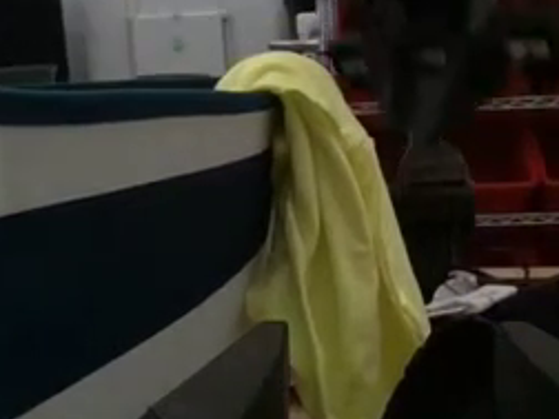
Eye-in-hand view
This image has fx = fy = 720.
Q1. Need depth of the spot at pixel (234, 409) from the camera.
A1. 0.076 meters

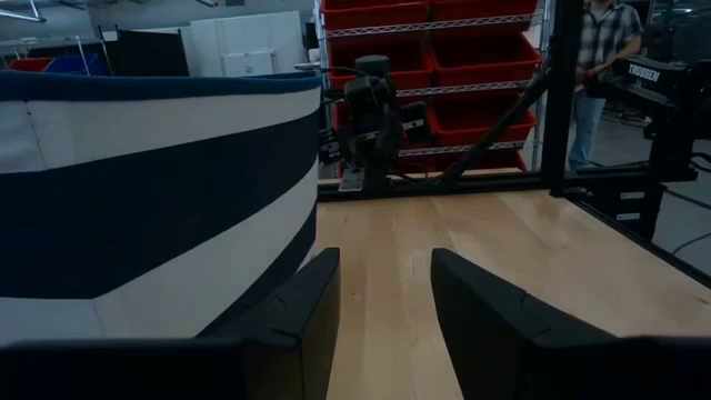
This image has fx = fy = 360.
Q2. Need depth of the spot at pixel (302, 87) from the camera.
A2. 0.334 meters

